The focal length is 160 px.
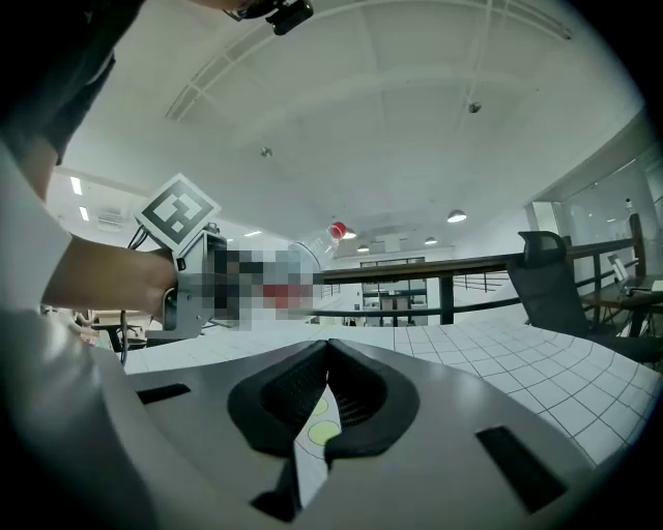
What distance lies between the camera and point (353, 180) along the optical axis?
3.597 metres

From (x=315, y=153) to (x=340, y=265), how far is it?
5762 millimetres

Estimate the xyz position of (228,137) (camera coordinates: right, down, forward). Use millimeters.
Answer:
(-1772, -2227, 2060)

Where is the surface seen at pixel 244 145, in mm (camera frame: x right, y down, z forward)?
(-1549, -2180, 2321)

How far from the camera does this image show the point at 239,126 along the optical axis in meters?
1.932

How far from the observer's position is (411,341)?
43.7 centimetres

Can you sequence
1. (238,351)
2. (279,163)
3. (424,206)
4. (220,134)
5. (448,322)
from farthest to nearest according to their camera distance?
(424,206) → (279,163) → (220,134) → (448,322) → (238,351)

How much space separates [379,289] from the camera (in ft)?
25.528

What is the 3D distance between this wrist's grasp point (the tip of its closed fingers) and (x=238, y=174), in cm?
345.9

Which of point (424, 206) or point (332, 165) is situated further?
point (424, 206)

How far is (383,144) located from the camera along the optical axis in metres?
2.558

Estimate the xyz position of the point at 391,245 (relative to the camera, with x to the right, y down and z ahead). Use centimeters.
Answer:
(257.3, -66.8, 613.7)

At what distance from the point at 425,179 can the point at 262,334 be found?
458.3cm

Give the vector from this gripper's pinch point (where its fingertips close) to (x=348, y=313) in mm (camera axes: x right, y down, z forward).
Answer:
(118, 226, 721)

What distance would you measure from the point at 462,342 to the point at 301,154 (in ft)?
11.580

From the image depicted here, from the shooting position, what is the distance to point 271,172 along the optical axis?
3.121 metres

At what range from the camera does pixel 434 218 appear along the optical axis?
200.81 inches

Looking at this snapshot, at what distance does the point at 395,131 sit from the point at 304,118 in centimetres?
164.0

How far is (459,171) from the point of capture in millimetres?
2840

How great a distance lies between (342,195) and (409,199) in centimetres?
204.6

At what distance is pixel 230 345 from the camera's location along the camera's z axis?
18.14 inches

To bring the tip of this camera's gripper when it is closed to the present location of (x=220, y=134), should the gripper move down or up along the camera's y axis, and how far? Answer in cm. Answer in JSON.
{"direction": "up", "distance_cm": 229.7}

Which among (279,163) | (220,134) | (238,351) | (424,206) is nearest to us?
(238,351)

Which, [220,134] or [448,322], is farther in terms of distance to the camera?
[220,134]

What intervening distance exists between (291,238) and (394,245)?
4105 millimetres

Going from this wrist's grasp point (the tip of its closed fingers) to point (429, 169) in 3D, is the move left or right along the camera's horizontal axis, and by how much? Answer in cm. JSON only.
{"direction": "right", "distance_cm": 240.0}
